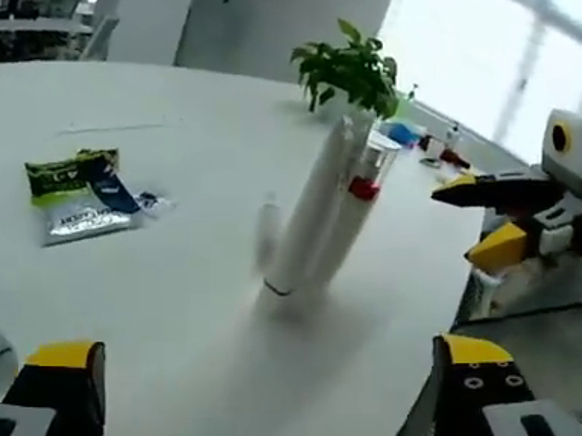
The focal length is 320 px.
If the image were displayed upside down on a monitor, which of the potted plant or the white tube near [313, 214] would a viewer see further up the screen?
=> the white tube
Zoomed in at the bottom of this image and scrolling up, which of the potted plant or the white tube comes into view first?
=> the white tube
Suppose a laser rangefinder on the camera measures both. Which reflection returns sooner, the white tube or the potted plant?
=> the white tube
